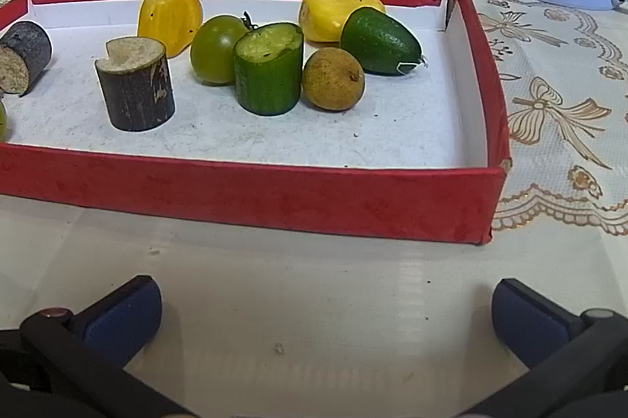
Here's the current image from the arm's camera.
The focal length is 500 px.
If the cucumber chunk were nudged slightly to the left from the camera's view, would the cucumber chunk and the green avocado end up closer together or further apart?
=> further apart
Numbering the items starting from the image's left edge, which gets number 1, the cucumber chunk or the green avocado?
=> the cucumber chunk
